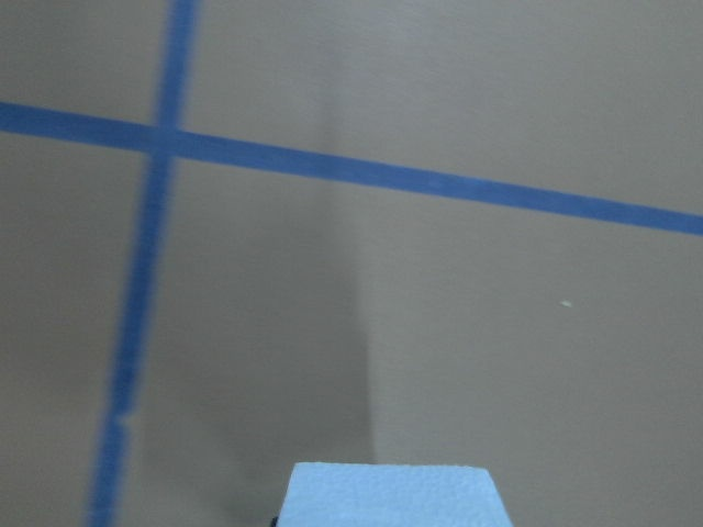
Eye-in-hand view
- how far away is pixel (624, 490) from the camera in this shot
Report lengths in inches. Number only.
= 10.7
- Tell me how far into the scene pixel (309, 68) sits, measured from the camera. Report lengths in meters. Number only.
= 0.211
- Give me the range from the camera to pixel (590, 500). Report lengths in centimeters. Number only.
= 26.6
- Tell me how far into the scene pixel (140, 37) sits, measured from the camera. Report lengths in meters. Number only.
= 0.194
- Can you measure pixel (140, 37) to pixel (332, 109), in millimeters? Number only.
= 78
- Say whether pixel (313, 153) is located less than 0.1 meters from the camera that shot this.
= no
